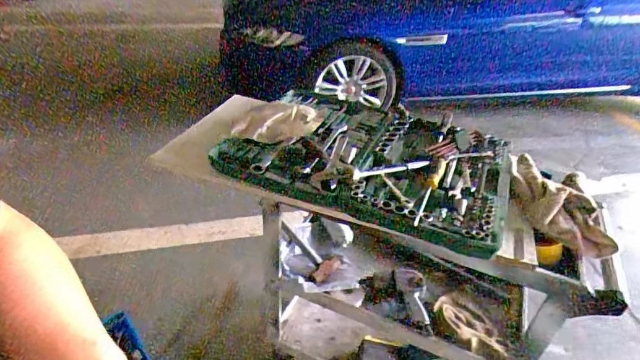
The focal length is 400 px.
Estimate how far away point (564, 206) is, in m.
0.850
